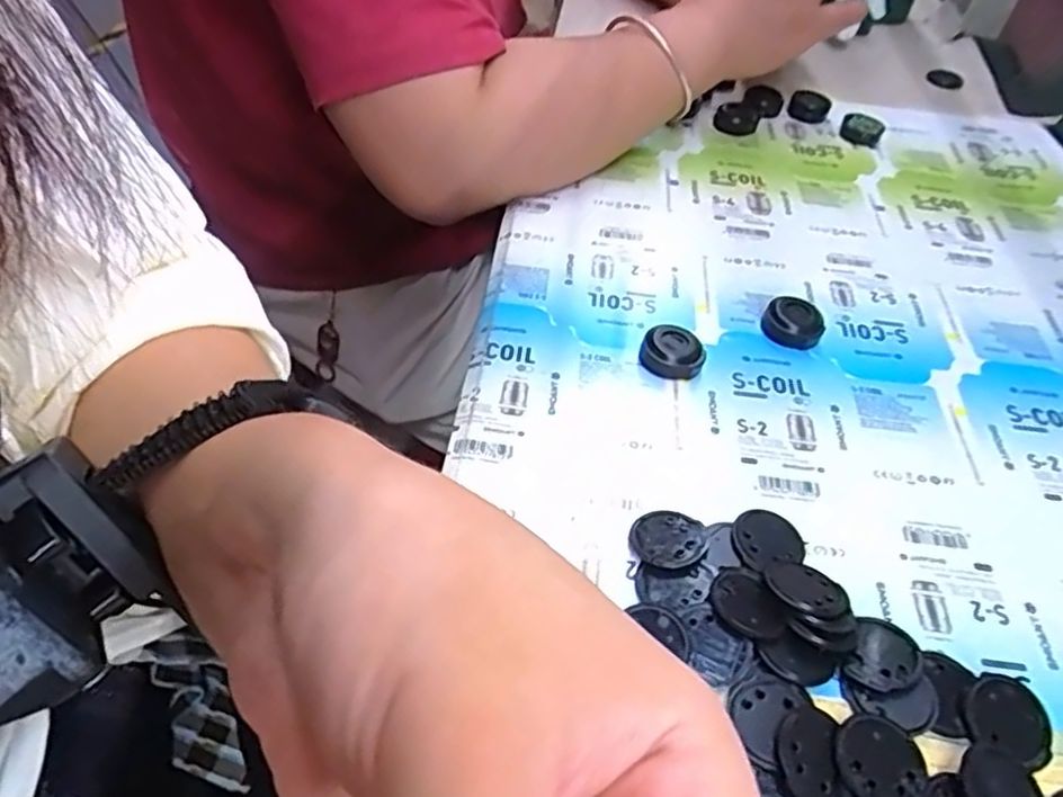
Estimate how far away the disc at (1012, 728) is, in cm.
25.8
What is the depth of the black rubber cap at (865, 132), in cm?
53.3
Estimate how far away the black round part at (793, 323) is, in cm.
38.6
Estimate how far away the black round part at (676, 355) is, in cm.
36.6
